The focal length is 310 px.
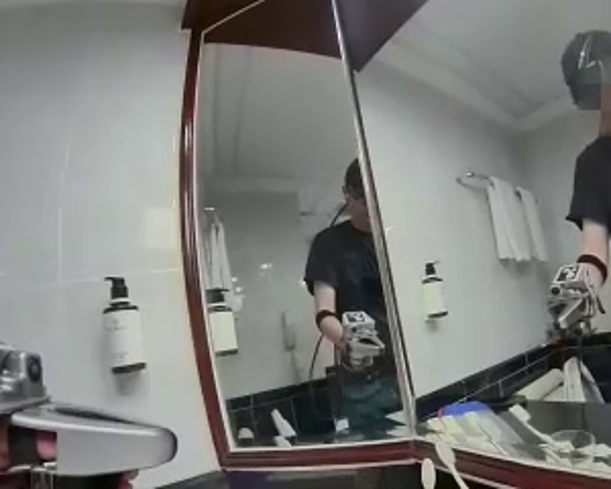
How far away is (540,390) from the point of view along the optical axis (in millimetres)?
936

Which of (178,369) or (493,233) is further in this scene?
(493,233)

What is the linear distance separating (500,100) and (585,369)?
1403mm

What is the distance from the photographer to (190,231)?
653mm

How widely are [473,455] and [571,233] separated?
4.947ft

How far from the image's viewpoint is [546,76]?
47.26 inches

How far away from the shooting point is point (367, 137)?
0.98m

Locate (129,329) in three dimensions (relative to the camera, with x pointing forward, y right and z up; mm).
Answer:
(501, -303, -125)

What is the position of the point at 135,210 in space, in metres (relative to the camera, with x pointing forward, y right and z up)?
(0.638, -0.344, 0.079)

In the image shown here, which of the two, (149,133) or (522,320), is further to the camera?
(522,320)

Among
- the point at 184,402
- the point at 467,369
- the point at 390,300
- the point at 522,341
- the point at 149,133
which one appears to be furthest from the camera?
the point at 522,341

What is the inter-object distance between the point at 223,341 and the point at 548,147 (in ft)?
5.99

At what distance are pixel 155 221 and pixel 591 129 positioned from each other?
1897mm

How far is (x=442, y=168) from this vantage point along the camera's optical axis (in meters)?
1.11

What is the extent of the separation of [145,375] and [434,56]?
1.46 meters

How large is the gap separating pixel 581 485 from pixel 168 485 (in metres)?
0.67

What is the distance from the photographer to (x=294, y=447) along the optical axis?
18.33 inches

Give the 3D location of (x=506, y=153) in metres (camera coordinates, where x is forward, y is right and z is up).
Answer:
(1.393, 0.981, 0.525)

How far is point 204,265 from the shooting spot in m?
0.64

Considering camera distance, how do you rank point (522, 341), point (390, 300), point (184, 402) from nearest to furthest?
point (390, 300), point (184, 402), point (522, 341)

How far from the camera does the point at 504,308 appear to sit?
3.359 ft

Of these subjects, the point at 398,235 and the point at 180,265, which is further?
the point at 398,235

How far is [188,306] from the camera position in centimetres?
60.9
